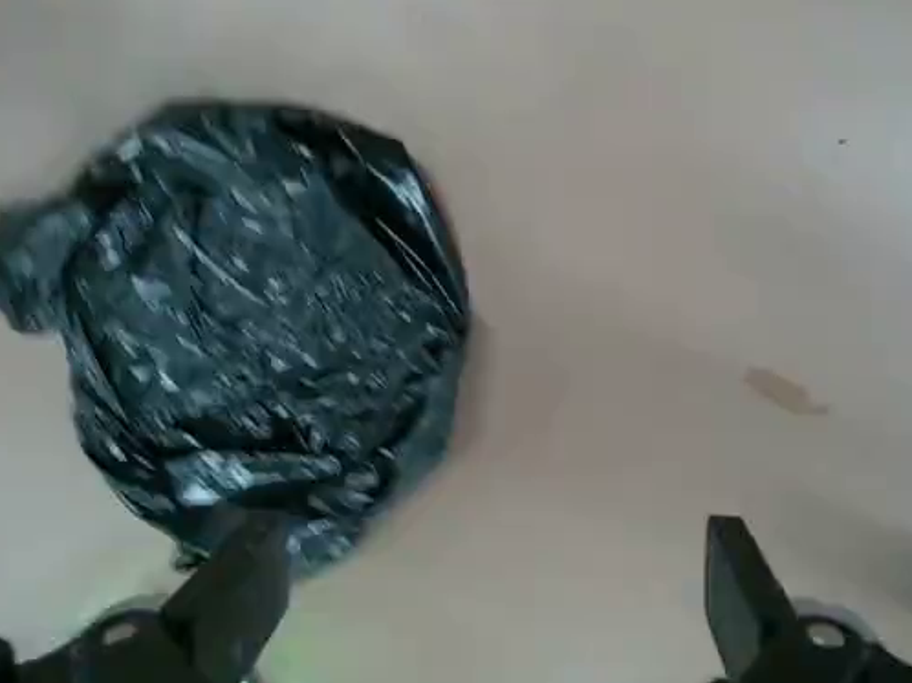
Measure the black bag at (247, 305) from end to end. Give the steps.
Real span ≈ 31.4 cm
Edges: (114, 148), (405, 490)
Apparent span = √((405 - 114)² + (490 - 148)²) = 449 px
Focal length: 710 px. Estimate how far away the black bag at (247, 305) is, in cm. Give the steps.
Depth = focal length × real span / apparent span = 710 × 31.4 / 449 = 49.7 cm
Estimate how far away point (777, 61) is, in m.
0.47
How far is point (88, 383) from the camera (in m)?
0.57
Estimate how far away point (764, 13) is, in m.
0.46
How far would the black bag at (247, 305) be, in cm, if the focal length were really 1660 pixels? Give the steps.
Depth = focal length × real span / apparent span = 1660 × 31.4 / 449 = 116.1 cm
